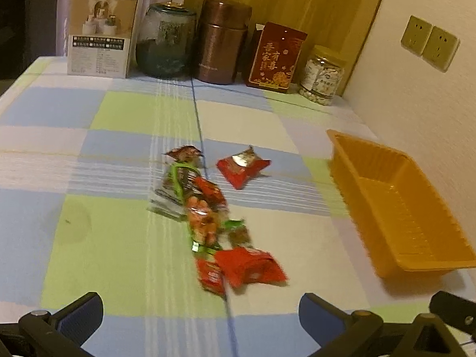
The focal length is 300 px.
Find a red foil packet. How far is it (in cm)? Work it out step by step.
Location: (244, 165)
Endpoints: (225, 178), (255, 152)
Size in pixels = √((255 - 225)² + (178 - 152)²) = 40 px
Real size ≈ 5.5 cm
Distance = focal length × real size / size in pixels = 300 × 5.5 / 40 = 41.2 cm
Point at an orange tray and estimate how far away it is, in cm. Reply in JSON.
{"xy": [408, 229], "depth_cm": 42.3}
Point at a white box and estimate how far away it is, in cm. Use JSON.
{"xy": [104, 16], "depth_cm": 46.8}
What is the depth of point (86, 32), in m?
0.489
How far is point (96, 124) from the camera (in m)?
0.446
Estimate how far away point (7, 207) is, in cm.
30.2
